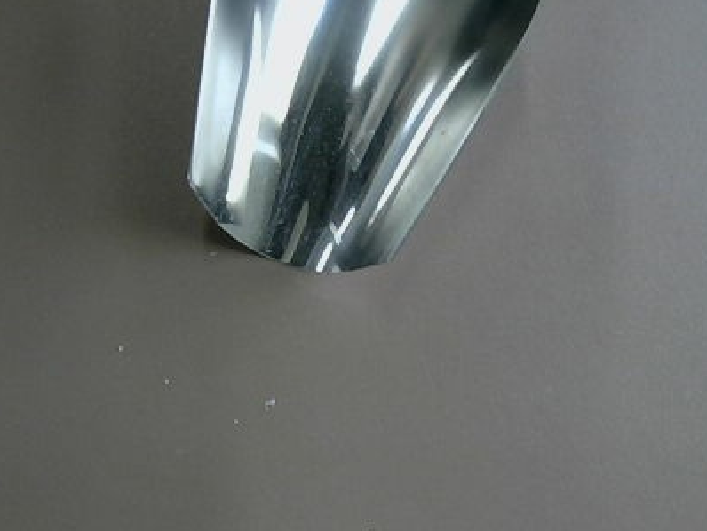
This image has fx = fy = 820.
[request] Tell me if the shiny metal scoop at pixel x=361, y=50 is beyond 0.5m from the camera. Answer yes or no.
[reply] no
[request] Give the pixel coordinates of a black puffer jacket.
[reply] black puffer jacket not found
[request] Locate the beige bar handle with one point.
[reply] not in the image
